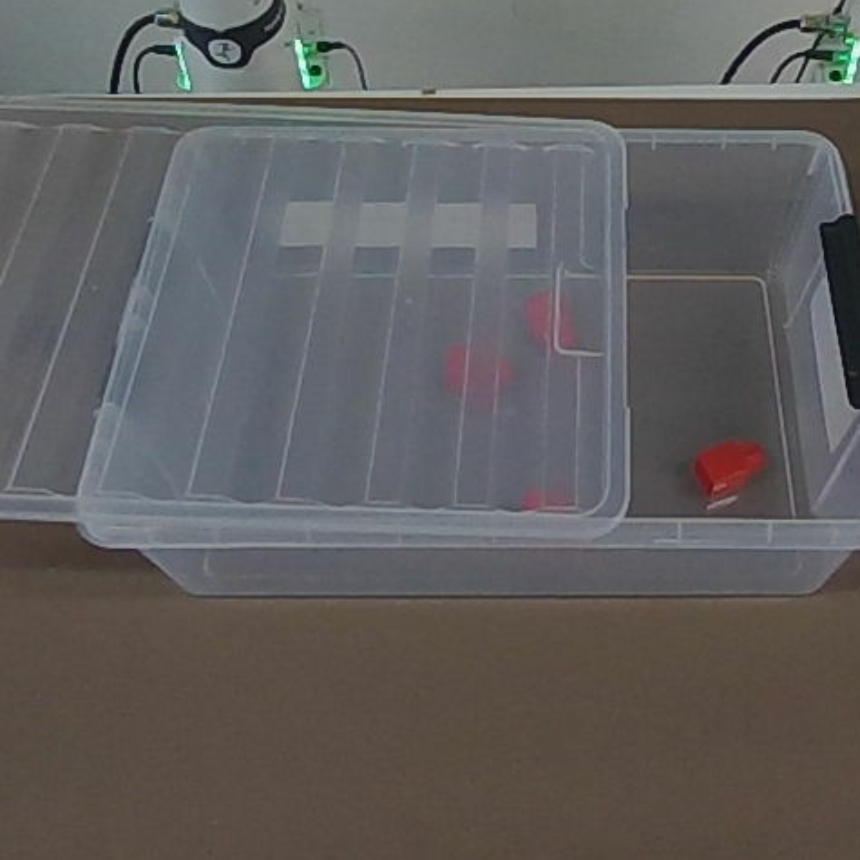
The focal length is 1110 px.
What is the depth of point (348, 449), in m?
0.785
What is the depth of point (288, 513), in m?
0.750
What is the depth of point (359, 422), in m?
0.799
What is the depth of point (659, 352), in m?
1.050
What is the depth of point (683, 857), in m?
0.798
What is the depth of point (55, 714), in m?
0.848
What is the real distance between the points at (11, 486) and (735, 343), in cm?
62.0
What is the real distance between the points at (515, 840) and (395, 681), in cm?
14.9
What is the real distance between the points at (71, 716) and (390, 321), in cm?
38.7
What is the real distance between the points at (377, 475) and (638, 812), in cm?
31.7
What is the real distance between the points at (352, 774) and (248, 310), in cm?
35.7
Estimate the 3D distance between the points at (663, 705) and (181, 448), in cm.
41.2
